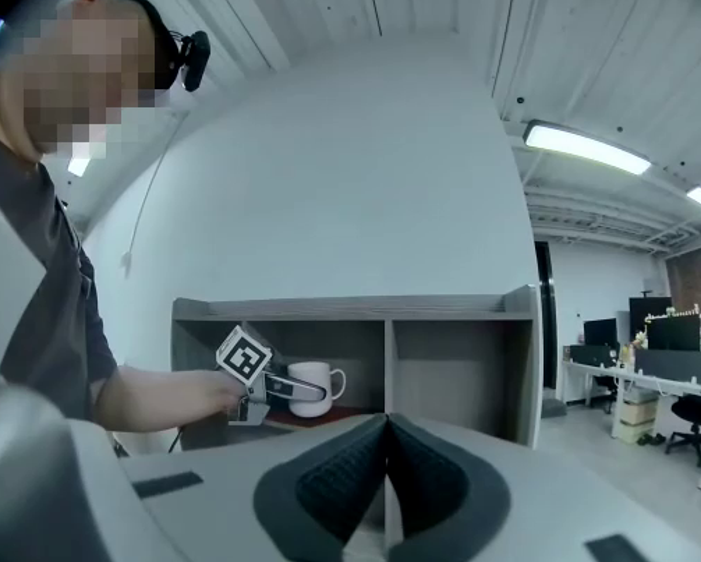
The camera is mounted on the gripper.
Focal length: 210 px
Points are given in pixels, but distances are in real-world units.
As the crow flies, the spot at <297, 333> to the spot at <498, 271> is 20.0 in.
Comparing how far the spot at <354, 347> and the spot at <558, 169> are from the camera, the nearer is the spot at <354, 347>.
The range from the camera to the spot at <297, 333> is 20.4 in.
